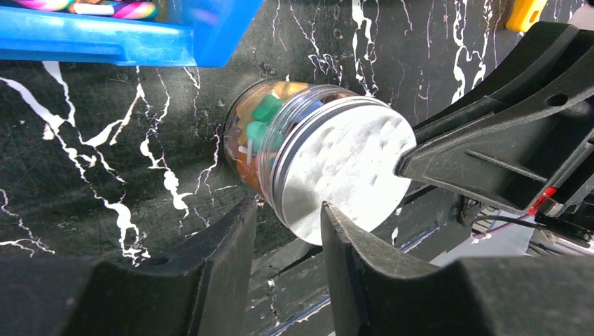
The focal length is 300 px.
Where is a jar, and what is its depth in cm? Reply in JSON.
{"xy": [318, 140], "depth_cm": 13.7}
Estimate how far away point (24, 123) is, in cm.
14.2
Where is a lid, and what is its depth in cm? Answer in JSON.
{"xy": [351, 141], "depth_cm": 14.4}
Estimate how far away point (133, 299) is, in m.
0.041
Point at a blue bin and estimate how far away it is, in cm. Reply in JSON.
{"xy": [195, 41], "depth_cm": 11.8}
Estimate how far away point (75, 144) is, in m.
0.156
